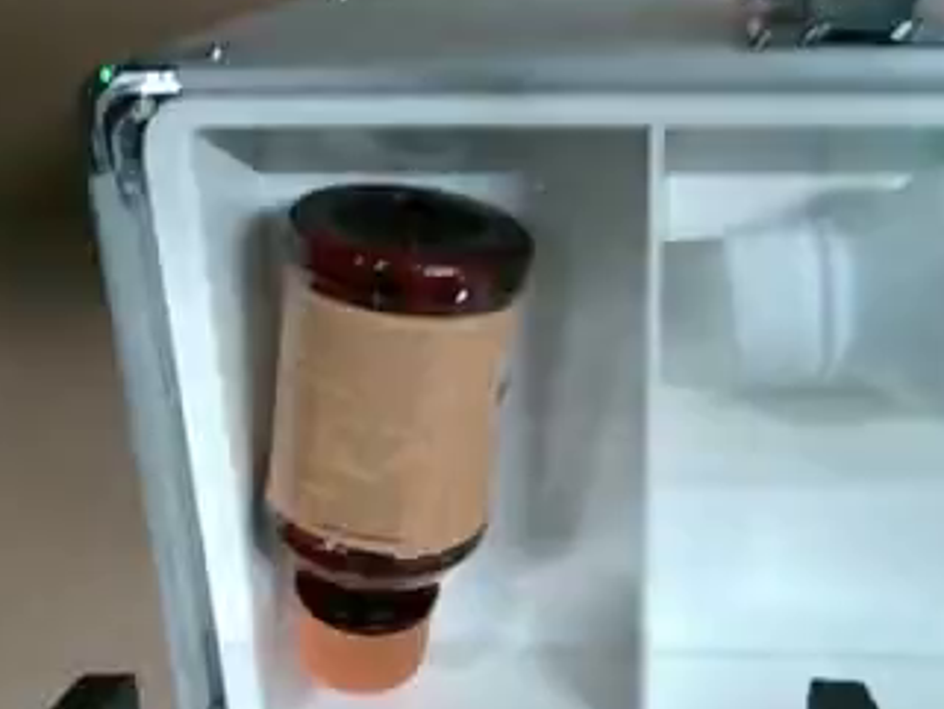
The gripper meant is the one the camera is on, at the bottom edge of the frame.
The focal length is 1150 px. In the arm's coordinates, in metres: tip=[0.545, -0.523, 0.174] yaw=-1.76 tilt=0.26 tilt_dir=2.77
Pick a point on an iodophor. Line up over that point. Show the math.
Iodophor: pixel (392, 404)
Where the gripper would land: (529, 403)
Error right in the picture ≈ -0.021 m
Error up in the picture ≈ 0.018 m
Picture right, in the arm's axes = (cos(yaw), sin(yaw)) = (cos(-1.76), sin(-1.76)) = (-0.188, -0.982)
Picture up, in the arm's axes = (-sin(yaw), cos(yaw)) = (0.982, -0.188)
Move = error right × picture right + error up × picture up = -0.021 × (-0.188, -0.982) + 0.018 × (0.982, -0.188) = (0.022, 0.017) m
Target = tip + move = (0.545, -0.523) + (0.022, 0.017) = (0.567, -0.506) m
Distance to move = √(0.022² + 0.017²) = 0.028 m
Lined up before the move (within 0.02 m)? 0.028 ≥ 0.02, so no
